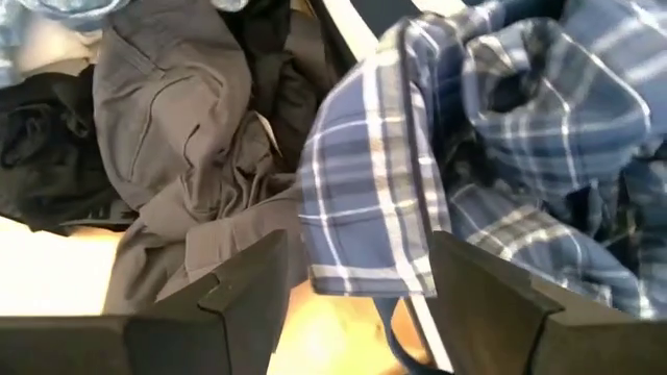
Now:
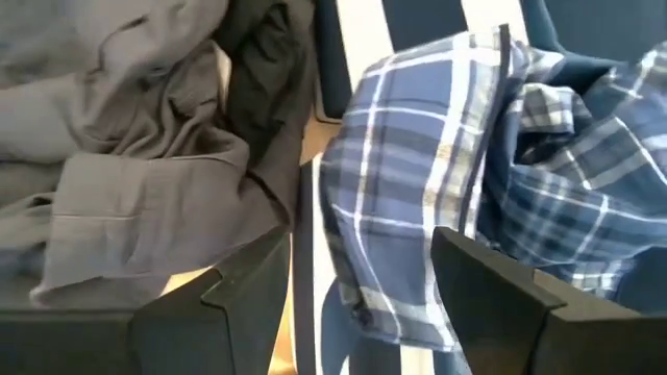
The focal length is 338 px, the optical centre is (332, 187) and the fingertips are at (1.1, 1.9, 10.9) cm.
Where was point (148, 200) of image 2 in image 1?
[238, 245]
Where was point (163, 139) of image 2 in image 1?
[243, 196]
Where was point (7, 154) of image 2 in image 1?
[164, 241]
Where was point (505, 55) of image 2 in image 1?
[402, 49]
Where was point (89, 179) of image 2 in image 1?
[199, 243]
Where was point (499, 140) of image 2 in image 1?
[459, 103]
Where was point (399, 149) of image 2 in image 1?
[338, 158]
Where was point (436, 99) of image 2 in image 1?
[356, 109]
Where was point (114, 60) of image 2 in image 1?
[193, 159]
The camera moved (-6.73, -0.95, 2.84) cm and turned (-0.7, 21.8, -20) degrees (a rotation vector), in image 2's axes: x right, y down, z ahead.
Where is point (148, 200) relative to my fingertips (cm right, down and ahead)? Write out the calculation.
Match in image 1: (238, 245)
Lens distortion: small
Without the rotation = (238, 245) rotated by (0.7, -21.8, 20) degrees = (59, 184)
Disparity in x = 59 - 148 = -89 px
Pixels from centre = 59 - 332 = -273 px
Depth = (focal length × move right - pixels from centre × move ahead) / disparity = (338 × (-6.73) - (-273) × 2.84) / (-89) = (-2274.74 - (-775.32)) / (-89) = -1499.42 / (-89) = 16.8 cm
Right of the camera = (x - centre x) × depth / focal length = (148 - 332) × 16.8 / 338 = -9.1 cm
Down from the camera = (y - centre y) × depth / focal length = (200 - 187) × 16.8 / 338 = 0.6 cm
From the fingertips = (right, down, depth) - fingertips = (-9.1, 0.6, 16.8) - (1.1, 1.9, 10.9) = (-10.2, -1.3, 5.9) cm
If I closed now, would that point be between the fingertips? no
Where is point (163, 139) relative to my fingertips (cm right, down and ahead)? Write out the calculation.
Match in image 1: (243, 196)
Lens distortion: small
Without the rotation = (243, 196) rotated by (0.7, -21.8, 20) degrees = (88, 131)
Disparity in x = 88 - 163 = -75 px
Pixels from centre = 88 - 332 = -244 px
Depth = (focal length × move right - pixels from centre × move ahead) / disparity = (338 × (-6.73) - (-244) × 2.84) / (-75) = (-2274.74 - (-692.96)) / (-75) = -1581.78 / (-75) = 21.1 cm
Right of the camera ≈ -10.7 cm
Down from the camera ≈ -3.1 cm
From the fingertips = (right, down, depth) - fingertips = (-10.7, -3.1, 21.1) - (1.1, 1.9, 10.9) = (-11.8, -5.0, 10.2) cm
If I closed now, would that point be between the fingertips? no
